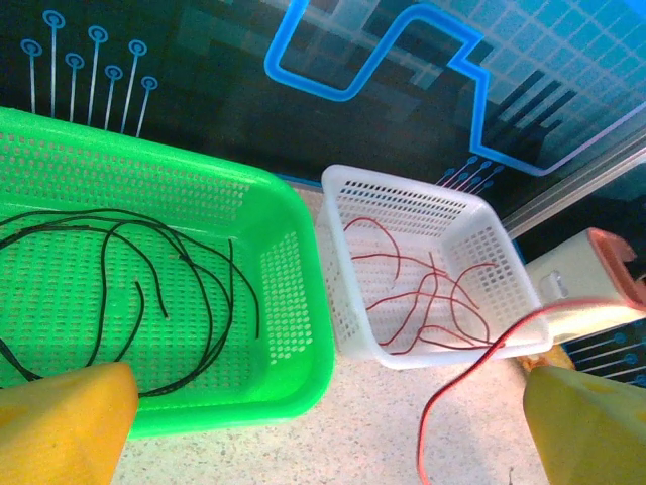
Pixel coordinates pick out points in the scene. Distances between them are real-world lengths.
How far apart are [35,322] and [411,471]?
0.42 metres

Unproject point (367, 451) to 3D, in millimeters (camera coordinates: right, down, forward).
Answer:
(51, 238, 445)

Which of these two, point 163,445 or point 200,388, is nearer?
point 163,445

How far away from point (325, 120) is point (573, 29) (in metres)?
0.33

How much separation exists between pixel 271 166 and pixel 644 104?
0.61m

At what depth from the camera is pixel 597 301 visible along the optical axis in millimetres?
552

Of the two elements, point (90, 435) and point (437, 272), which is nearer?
point (90, 435)

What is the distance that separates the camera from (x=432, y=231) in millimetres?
684

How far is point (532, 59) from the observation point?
0.52 metres

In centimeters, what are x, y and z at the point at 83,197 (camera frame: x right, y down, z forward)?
(-24.6, -4.6, 40.0)

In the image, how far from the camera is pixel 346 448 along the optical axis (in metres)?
0.43

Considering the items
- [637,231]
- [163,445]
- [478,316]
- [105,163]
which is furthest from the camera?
[637,231]

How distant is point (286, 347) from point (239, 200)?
0.572 ft

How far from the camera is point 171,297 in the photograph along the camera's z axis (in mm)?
415

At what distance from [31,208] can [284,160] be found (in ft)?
1.07

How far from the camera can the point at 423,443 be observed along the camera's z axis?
0.49 meters

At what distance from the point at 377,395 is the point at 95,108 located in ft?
1.59

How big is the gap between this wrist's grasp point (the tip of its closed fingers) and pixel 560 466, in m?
0.05

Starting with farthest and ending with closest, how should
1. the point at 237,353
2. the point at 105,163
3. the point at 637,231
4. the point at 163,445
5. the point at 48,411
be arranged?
the point at 637,231 → the point at 237,353 → the point at 105,163 → the point at 163,445 → the point at 48,411

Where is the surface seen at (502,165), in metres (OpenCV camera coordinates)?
(0.326, -0.139, 0.711)

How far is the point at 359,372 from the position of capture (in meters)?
0.49

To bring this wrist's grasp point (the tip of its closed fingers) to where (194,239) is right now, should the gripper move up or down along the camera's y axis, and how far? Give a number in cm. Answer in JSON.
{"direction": "up", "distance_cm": 3.7}

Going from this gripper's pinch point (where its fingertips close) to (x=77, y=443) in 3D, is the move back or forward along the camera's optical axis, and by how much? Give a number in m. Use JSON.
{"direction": "back", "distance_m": 0.019}

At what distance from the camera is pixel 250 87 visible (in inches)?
18.79

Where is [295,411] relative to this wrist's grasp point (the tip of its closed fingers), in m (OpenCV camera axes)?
(-0.024, 0.106, 0.232)

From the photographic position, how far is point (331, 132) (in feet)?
1.86

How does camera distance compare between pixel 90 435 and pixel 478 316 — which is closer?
pixel 90 435
